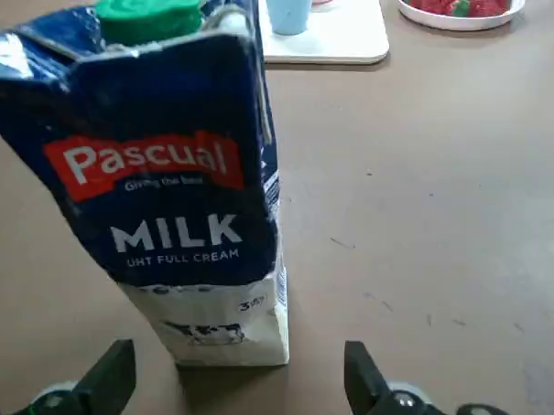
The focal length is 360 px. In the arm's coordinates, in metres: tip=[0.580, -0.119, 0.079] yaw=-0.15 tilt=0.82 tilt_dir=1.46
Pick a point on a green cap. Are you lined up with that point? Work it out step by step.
Green cap: at (129, 22)
Spot straight below the gripper: (254, 392)
Gap right in the image ≈ -0.022 m
Gap up in the image ≈ 0.046 m
Image right, in the arm's axes = (cos(yaw), sin(yaw)) = (cos(-0.15), sin(-0.15)) = (0.989, -0.149)
Image up, in the arm's axes = (-sin(yaw), cos(yaw)) = (0.149, 0.989)
Move = gap right × image right + gap up × image up = -0.022 × (0.989, -0.149) + 0.046 × (0.149, 0.989) = (-0.015, 0.049) m
Target = tip + move = (0.580, -0.119) + (-0.015, 0.049) = (0.565, -0.070) m
Distance to move = √((-0.015)² + 0.049²) = 0.051 m
Lined up (within 0.02 m)? 0.051 ≥ 0.02, so no
